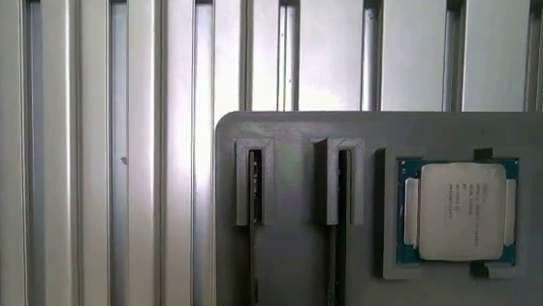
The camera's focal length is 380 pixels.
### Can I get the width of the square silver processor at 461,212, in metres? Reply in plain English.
The square silver processor at 461,212 has a width of 0.041 metres.

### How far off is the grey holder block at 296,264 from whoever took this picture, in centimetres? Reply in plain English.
The camera is separated from the grey holder block at 296,264 by 17.6 centimetres.

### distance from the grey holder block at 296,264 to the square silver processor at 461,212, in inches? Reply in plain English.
Between the grey holder block at 296,264 and the square silver processor at 461,212, the distance is 2.9 inches.

